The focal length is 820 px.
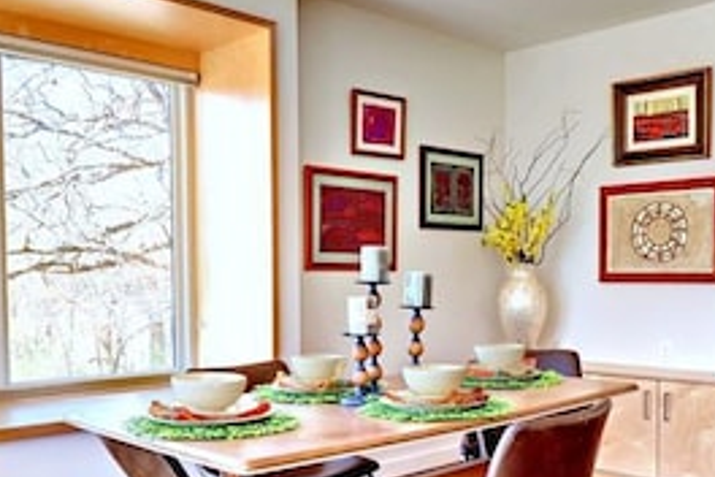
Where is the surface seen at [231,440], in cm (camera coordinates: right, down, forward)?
(-26, 43, 174)

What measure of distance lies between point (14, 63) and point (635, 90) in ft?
10.1

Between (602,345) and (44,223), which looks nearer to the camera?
(44,223)

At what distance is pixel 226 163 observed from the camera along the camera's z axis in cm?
394

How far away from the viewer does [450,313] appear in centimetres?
481

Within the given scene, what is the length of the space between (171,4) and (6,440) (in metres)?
1.78

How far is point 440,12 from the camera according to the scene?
14.6 ft

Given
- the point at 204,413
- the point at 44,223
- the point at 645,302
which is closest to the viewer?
the point at 204,413

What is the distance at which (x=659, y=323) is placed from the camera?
4.38 meters

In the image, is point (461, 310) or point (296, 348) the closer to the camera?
point (296, 348)

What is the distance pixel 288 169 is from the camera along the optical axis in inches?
152

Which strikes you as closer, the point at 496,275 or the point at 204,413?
the point at 204,413

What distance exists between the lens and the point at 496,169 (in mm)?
5096

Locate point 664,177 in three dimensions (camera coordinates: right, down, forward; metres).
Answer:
(1.69, -0.33, 4.39)

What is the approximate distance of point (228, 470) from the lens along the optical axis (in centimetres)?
156

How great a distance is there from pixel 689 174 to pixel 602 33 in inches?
39.2

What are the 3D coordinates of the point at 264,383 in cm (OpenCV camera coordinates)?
(-32, 52, 290)

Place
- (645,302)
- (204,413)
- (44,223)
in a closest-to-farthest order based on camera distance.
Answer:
(204,413) < (44,223) < (645,302)

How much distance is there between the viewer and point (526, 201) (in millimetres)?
4940

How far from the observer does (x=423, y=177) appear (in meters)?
4.68

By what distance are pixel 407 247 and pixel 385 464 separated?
1191 millimetres

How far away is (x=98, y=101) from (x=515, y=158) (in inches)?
97.5

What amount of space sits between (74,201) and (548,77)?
2.81 metres
